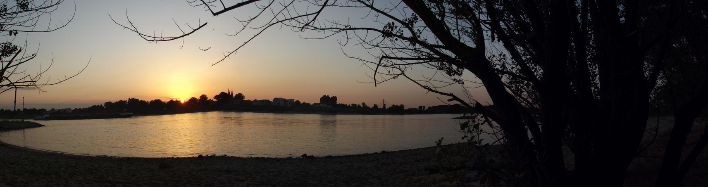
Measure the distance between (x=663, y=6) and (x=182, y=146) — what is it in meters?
23.3

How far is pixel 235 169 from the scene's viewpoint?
10772 mm

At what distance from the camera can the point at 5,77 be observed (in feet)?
11.7

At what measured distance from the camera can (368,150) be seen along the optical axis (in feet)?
66.7

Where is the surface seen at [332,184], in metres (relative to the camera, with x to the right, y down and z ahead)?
(-0.51, 2.11, 8.54)

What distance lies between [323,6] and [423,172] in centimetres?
697

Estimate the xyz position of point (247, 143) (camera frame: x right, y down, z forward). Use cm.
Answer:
(-711, 332, 2452)

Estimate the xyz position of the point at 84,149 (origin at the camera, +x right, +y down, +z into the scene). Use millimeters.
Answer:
(-15137, 3152, 20310)

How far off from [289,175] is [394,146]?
508 inches

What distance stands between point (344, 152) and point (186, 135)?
19619mm

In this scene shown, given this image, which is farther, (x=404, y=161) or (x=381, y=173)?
(x=404, y=161)

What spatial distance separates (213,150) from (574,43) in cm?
1916

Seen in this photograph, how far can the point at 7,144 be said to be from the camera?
18.5 m

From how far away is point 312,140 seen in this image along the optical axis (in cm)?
2605

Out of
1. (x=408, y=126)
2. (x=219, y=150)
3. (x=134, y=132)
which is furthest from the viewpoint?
(x=408, y=126)

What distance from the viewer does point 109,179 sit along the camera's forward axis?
8841 mm

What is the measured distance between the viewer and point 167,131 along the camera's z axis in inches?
1464

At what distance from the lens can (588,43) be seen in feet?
15.0

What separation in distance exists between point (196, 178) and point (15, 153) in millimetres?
10072

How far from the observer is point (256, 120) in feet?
196

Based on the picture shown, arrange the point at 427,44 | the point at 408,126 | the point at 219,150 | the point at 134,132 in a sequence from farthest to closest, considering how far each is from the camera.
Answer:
the point at 408,126 → the point at 134,132 → the point at 219,150 → the point at 427,44

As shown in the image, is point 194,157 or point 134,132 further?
point 134,132
